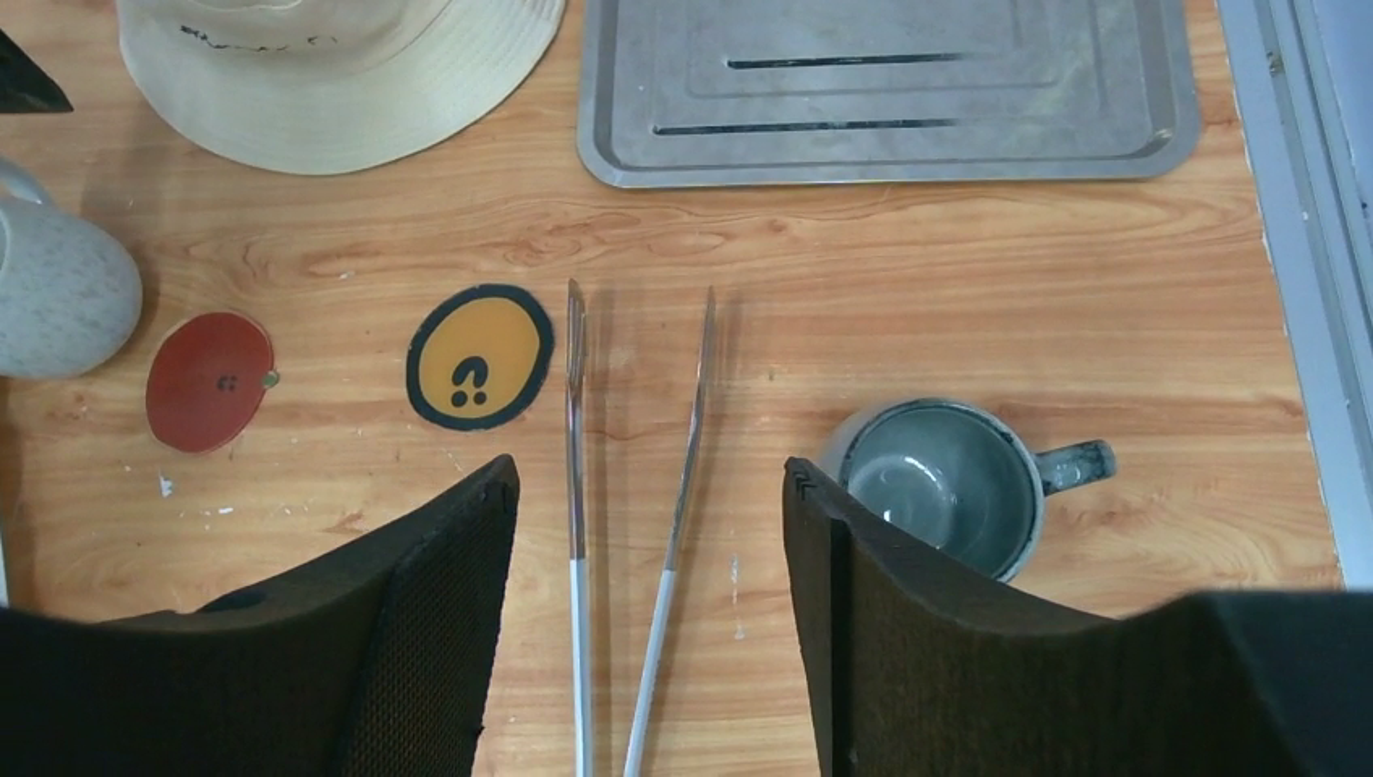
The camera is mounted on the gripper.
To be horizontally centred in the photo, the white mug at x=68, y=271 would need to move right.
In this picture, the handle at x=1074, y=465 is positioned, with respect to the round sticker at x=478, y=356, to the right.
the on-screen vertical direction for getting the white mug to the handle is down
